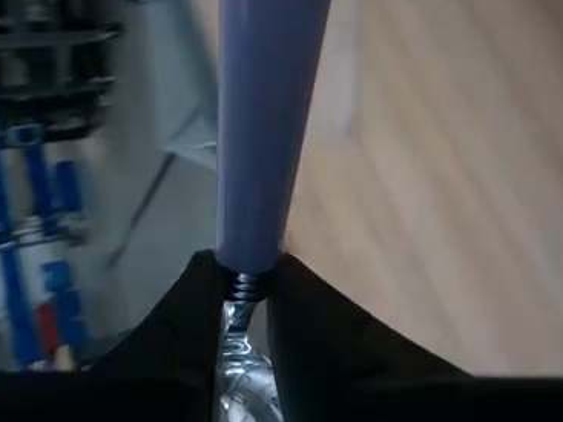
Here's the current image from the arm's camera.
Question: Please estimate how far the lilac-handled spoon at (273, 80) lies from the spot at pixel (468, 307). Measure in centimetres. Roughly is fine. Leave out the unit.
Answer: 21

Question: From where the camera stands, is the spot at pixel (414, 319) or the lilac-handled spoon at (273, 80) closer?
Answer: lilac-handled spoon at (273, 80)

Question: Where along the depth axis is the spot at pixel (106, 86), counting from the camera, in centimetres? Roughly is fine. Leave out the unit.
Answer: 368

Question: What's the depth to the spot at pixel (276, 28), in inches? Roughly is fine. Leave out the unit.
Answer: 3

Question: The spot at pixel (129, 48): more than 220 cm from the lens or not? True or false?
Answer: True.

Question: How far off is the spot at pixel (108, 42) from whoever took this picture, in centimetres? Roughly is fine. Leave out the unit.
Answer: 349

